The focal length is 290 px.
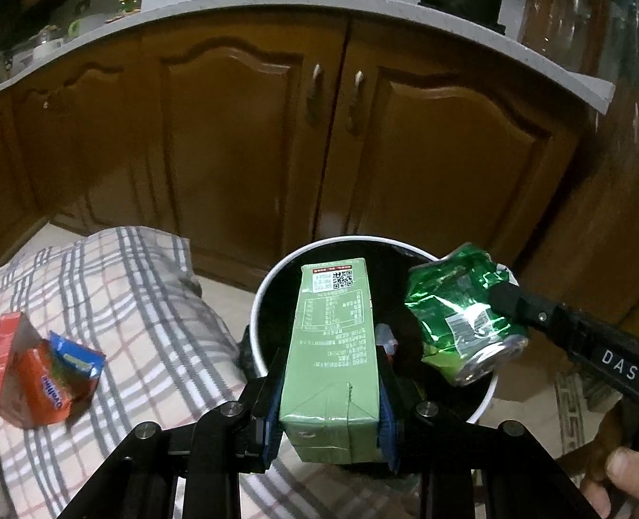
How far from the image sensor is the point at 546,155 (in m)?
0.393

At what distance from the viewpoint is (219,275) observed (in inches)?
32.86

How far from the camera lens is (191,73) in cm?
46.4

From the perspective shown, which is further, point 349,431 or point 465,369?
point 465,369

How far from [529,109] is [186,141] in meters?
0.685

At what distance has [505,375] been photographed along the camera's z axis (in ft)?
2.361

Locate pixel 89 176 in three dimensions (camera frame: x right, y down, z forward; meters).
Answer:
(-0.746, -0.285, 0.709)

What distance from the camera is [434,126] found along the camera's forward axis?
1.449 ft

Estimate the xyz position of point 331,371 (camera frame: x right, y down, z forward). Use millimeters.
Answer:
(4, 37, 93)

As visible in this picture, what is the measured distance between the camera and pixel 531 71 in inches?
12.27

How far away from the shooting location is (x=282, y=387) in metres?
0.093

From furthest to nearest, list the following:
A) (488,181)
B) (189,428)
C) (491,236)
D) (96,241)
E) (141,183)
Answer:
(141,183) → (491,236) → (488,181) → (96,241) → (189,428)

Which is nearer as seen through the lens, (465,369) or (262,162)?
(465,369)

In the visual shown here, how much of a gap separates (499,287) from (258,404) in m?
0.150

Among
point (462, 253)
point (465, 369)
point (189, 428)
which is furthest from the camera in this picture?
point (462, 253)

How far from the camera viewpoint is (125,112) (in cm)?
54.5

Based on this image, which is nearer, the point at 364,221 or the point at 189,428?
the point at 189,428

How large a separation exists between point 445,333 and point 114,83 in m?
0.826

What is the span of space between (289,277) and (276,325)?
0.043 m

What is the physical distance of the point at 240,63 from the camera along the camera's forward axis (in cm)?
43.8

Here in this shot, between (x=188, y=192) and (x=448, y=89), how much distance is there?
608mm

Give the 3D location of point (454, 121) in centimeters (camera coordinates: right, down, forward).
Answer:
(22.5, -23.9, 42.4)
